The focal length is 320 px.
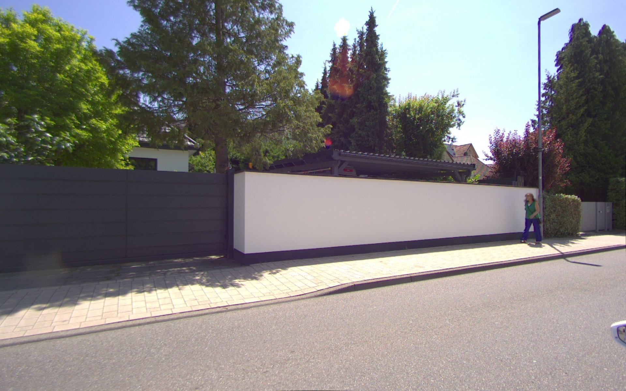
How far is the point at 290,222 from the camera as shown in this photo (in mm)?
7046

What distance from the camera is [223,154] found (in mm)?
8790

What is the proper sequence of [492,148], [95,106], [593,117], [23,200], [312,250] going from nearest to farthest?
[23,200]
[312,250]
[95,106]
[492,148]
[593,117]

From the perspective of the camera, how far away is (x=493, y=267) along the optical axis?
23.6 ft

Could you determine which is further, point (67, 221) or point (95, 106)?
point (95, 106)

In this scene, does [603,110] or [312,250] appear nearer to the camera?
[312,250]

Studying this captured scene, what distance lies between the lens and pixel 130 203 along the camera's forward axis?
6.25 metres

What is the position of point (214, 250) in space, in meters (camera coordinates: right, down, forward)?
(-2.22, 1.10, 7.03)

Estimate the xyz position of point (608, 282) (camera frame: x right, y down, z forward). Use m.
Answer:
(5.51, 1.52, 6.04)

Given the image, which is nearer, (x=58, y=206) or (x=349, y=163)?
(x=58, y=206)

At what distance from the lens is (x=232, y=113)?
674cm

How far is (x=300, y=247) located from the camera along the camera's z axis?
7172mm

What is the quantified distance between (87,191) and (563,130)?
2342cm

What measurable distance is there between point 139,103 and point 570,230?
16999 mm

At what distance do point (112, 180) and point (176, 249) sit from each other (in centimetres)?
175

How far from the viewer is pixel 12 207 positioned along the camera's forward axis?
5.40 metres

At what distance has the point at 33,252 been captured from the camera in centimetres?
551

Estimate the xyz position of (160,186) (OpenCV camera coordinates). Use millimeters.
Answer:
(-3144, -220, 6521)

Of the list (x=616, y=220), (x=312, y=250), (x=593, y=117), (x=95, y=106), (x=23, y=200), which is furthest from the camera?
(x=593, y=117)

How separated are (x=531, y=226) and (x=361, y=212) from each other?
22.7ft

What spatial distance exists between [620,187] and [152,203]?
73.8 ft

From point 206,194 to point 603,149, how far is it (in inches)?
930

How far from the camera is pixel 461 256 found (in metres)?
7.77
